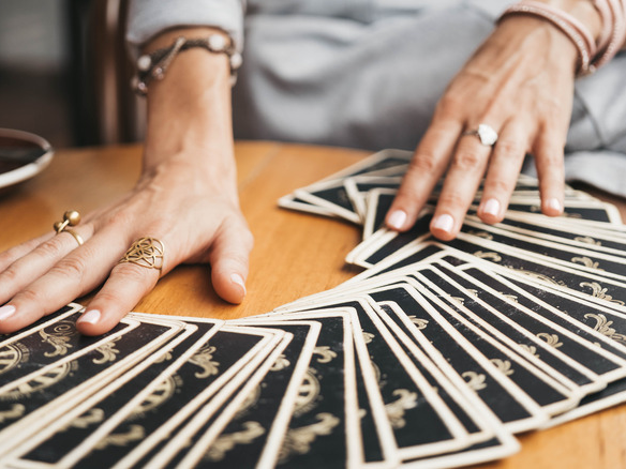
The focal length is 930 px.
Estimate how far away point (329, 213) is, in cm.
50.2
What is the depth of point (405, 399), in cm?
32.9
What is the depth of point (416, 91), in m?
0.64
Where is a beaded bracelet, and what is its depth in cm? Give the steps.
Pixel: (178, 46)
Edges: (132, 78), (235, 47)
Size in pixels = sqrt((235 - 132)^2 + (78 - 47)^2) = 108 px
True size ≈ 6.4 cm
Distance from the camera = focal length * true size / size in pixels = 930 * 6.4 / 108 = 55.1 cm
